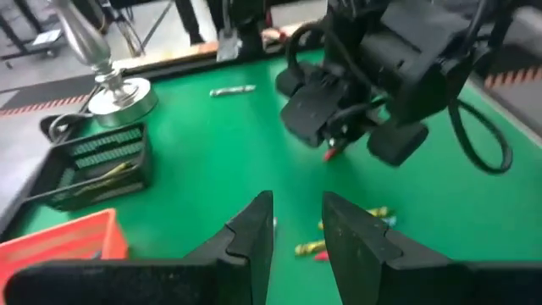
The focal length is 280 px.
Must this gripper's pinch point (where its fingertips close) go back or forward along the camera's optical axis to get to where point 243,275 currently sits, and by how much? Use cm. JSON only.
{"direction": "back", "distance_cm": 6.0}

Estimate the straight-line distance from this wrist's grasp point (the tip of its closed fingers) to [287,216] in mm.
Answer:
227

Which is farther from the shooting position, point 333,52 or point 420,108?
point 333,52

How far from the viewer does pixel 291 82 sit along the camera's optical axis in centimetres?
33.9

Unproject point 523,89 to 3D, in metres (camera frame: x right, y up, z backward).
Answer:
(1.582, 0.415, -1.716)

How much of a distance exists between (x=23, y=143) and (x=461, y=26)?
9.456ft

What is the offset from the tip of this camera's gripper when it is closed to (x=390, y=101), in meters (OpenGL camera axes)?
(0.077, 0.059, -0.094)

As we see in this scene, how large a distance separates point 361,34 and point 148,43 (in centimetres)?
358.1

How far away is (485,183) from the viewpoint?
31.9 cm

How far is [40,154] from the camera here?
79.14 inches

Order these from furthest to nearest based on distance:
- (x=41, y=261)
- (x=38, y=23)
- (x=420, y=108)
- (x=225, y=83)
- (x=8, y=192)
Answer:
1. (x=38, y=23)
2. (x=8, y=192)
3. (x=225, y=83)
4. (x=41, y=261)
5. (x=420, y=108)

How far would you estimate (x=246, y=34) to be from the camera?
0.619m

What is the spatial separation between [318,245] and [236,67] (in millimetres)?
467

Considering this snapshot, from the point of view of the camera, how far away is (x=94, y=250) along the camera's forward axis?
1.075 feet

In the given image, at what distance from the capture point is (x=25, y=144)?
2.134 meters

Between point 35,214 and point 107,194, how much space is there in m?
0.122

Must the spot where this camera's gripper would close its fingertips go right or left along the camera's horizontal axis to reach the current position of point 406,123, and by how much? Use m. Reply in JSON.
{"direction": "right", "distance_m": 0.091}

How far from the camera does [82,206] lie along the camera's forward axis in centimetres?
38.9

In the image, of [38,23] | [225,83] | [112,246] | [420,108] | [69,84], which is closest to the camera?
[420,108]

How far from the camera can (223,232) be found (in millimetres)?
71

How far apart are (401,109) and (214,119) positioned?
36.2 cm

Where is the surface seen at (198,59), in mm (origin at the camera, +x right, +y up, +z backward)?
(-183, 233, -669)

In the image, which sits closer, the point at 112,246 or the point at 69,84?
the point at 112,246

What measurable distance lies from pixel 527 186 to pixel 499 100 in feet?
0.569

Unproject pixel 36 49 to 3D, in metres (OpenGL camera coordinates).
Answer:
(-2.913, 1.300, -3.345)

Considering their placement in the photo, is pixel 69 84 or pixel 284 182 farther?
pixel 69 84

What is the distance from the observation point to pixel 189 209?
1.187ft
